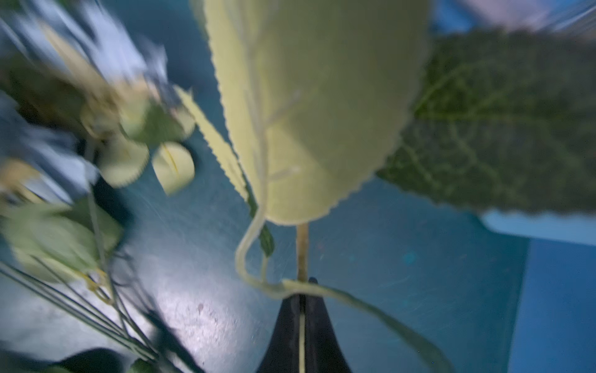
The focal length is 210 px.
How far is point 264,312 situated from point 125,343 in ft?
0.417

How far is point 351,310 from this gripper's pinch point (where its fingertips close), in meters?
0.204

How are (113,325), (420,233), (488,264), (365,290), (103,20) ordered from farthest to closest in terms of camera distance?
1. (488,264)
2. (420,233)
3. (365,290)
4. (113,325)
5. (103,20)

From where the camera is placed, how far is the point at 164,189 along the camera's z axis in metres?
0.202

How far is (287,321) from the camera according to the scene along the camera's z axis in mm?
75

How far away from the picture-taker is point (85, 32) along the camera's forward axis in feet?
0.450

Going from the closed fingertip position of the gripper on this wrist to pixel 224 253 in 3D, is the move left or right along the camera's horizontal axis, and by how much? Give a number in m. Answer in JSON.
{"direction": "left", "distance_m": 0.082}

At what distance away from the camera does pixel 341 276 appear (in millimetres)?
258

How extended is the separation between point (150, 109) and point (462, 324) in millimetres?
463

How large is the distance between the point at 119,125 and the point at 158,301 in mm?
154

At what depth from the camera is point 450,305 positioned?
304 millimetres

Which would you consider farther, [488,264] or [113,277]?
[488,264]

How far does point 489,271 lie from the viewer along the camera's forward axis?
1.083 feet

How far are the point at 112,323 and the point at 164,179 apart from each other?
128 mm

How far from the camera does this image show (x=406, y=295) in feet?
0.929

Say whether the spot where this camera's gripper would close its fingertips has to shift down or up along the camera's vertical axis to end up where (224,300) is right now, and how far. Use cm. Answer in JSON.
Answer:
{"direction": "down", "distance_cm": 6.8}

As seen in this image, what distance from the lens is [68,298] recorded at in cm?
18.0

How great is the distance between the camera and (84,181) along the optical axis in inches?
6.51

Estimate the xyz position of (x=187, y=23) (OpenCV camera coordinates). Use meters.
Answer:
(-0.119, -0.153, 0.223)

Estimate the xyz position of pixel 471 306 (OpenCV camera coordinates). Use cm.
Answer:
(26.4, 18.3, 31.5)

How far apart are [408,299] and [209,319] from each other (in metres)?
0.253

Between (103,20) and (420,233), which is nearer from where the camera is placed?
(103,20)

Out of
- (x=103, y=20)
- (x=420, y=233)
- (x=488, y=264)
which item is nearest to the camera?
(x=103, y=20)

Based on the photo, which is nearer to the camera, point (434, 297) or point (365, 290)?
point (365, 290)

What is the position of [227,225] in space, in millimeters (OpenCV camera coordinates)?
(-75, 48, 222)

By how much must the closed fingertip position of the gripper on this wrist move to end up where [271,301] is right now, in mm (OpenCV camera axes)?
(-34, 77, 135)

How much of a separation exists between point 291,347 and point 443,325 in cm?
34.4
